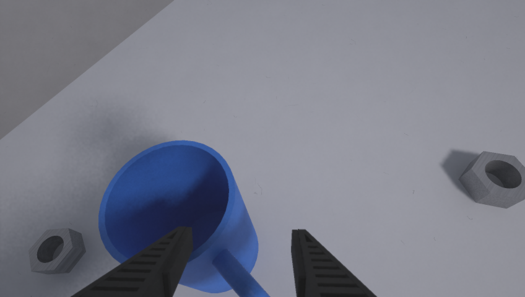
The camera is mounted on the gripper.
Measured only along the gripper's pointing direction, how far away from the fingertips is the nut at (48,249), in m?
Approx. 0.092m

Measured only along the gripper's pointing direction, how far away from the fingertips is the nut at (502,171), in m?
Approx. 0.119m

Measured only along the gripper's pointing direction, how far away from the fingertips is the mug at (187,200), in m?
Approx. 0.083m

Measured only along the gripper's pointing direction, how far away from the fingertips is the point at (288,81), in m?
Approx. 0.228m

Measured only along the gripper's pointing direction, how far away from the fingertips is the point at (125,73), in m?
Approx. 0.260m

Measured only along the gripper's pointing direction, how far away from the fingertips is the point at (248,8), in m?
Approx. 0.346m

